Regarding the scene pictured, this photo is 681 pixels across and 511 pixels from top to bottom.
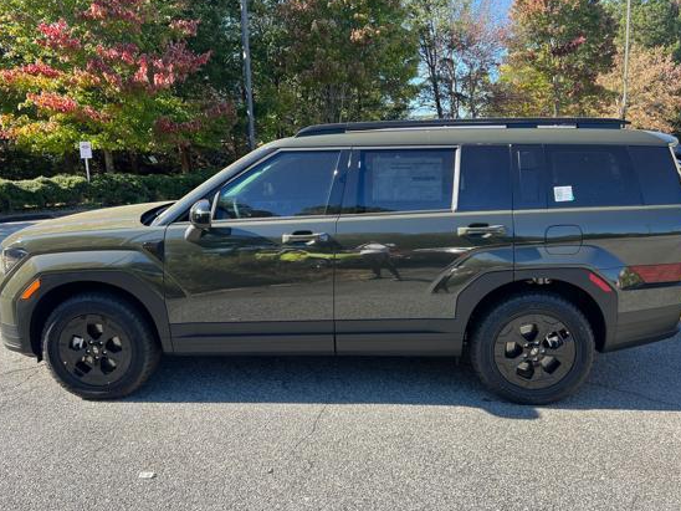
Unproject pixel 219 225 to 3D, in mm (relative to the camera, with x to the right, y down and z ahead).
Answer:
(-814, -200, 3442)

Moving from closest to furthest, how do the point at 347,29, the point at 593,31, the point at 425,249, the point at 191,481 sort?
the point at 191,481
the point at 425,249
the point at 347,29
the point at 593,31

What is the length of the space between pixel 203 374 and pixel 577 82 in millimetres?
35824

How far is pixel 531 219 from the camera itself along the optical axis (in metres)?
3.36

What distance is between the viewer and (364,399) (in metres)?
3.61

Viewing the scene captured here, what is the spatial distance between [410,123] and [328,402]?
2074 millimetres

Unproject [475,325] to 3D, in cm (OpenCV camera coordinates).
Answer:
(94, 49, 357)

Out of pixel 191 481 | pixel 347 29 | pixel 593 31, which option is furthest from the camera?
pixel 593 31

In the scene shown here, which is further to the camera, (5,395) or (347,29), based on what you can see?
(347,29)

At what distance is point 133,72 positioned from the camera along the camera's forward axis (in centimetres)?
1580

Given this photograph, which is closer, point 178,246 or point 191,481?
point 191,481

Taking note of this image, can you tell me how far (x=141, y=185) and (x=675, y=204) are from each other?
18255 millimetres

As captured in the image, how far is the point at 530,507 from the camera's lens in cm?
250

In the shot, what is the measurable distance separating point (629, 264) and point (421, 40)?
28.1 meters

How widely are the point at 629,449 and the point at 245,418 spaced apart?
2.35 metres

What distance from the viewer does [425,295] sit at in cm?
342

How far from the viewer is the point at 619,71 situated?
3089cm

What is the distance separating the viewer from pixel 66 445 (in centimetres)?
307

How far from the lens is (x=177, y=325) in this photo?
3539mm

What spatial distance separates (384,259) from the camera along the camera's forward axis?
3371 millimetres

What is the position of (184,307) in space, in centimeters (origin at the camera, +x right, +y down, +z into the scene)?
(-107, 36, 351)

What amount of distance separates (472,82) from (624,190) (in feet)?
91.1

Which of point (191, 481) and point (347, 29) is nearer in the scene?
point (191, 481)
